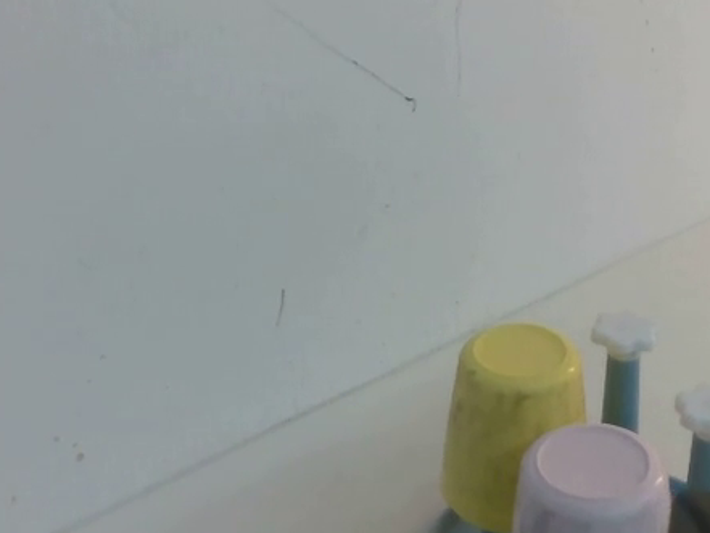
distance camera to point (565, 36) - 70 centimetres
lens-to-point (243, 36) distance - 55 centimetres
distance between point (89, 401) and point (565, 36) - 41 centimetres
